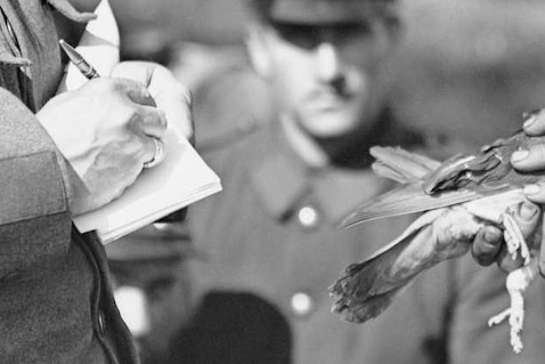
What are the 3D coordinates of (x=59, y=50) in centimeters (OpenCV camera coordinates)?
(-31, -19, 176)

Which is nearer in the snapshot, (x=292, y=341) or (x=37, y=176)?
(x=37, y=176)

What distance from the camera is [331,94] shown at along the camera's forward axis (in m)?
3.30

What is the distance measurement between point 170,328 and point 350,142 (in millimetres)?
723

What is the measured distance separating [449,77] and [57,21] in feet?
11.6

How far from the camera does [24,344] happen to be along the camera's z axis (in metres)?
1.52

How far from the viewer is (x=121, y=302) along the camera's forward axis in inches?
129

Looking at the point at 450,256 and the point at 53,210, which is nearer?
the point at 53,210

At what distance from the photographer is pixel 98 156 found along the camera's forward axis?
4.95ft

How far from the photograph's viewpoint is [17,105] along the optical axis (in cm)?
146

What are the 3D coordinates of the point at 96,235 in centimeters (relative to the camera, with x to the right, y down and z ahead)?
(-24, 7, 163)

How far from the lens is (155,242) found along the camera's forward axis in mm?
3302

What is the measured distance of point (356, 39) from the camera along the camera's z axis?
3372mm

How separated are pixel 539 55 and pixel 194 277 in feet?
8.21

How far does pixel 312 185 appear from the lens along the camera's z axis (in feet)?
11.1

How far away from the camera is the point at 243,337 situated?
325cm

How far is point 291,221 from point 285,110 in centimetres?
32

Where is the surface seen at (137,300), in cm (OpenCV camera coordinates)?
(-37, 32, 327)

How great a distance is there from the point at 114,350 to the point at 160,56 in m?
2.81

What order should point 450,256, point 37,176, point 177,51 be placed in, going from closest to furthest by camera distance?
point 37,176 → point 450,256 → point 177,51

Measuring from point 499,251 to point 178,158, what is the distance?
1.63ft

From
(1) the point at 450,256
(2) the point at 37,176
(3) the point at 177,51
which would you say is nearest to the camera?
(2) the point at 37,176

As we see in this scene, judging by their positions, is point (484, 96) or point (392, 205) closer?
point (392, 205)
